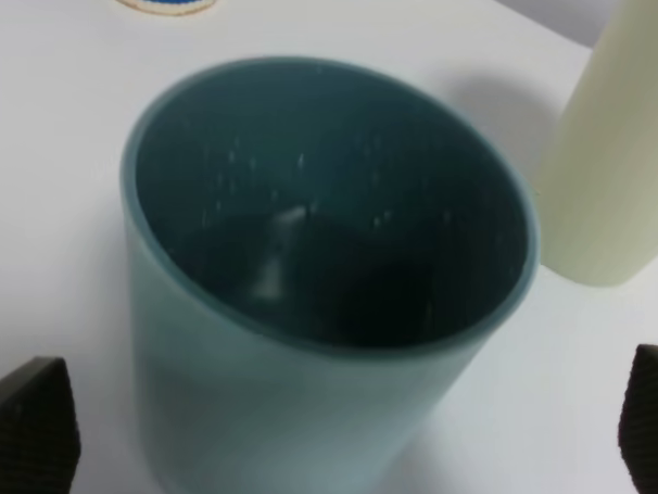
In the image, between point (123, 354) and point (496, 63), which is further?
point (496, 63)

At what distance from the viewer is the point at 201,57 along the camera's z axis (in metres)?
0.310

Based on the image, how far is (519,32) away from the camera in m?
0.393

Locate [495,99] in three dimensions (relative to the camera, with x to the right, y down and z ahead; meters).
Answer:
(0.084, -0.075, 0.334)

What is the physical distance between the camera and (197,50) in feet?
1.027

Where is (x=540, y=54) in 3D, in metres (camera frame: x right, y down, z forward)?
(0.121, -0.110, 0.380)

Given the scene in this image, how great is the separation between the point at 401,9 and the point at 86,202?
22.1cm

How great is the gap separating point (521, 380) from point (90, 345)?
0.467 ft

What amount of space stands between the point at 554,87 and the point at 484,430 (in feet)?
0.716

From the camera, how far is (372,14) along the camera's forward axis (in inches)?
14.25

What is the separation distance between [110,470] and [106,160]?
0.413ft

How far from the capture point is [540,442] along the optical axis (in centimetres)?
21.0

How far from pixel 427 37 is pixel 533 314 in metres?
0.181

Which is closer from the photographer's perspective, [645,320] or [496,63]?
[645,320]

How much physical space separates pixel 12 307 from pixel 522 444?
16.7 centimetres

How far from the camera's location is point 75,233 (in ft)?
0.762

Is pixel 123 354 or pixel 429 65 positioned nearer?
pixel 123 354

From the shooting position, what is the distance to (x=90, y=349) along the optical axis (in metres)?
0.204

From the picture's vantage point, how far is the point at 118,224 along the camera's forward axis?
239 millimetres

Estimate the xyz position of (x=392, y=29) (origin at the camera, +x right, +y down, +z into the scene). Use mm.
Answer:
(34, -117, 356)

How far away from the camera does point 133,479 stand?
18.0cm
